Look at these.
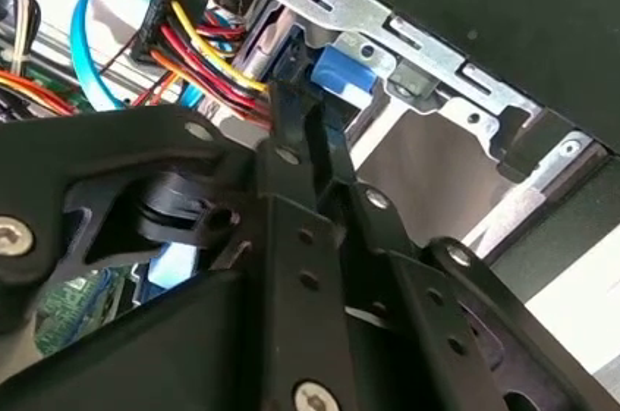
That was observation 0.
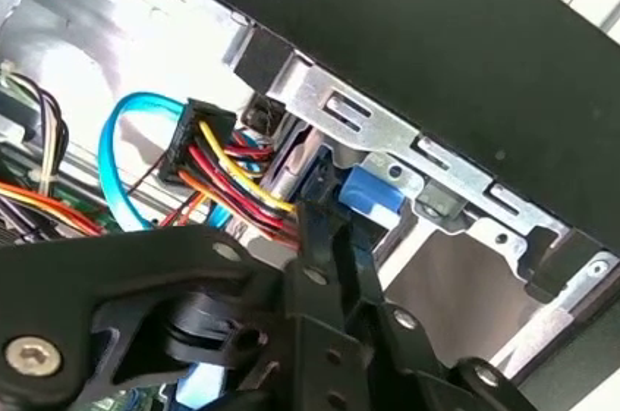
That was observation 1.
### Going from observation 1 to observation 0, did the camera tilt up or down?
down

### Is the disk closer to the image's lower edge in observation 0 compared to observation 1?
no

